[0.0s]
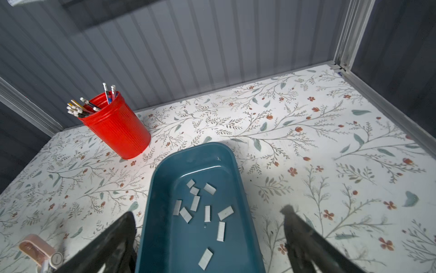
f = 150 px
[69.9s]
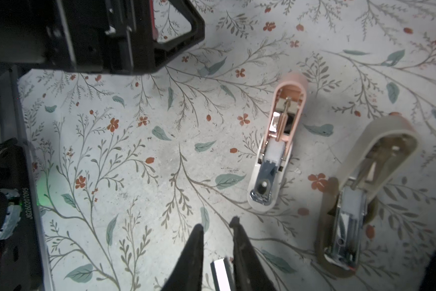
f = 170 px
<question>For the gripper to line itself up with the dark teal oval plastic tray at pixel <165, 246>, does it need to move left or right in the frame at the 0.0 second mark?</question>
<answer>left</answer>
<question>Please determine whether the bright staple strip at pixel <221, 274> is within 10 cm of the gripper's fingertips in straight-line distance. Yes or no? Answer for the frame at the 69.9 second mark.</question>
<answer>Yes</answer>
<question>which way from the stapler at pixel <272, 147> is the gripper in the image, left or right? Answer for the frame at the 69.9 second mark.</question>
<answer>left</answer>
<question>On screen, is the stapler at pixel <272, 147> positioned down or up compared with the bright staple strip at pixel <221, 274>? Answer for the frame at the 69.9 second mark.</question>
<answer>up</answer>
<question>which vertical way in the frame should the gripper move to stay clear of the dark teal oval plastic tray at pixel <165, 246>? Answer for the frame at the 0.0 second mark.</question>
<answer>up</answer>
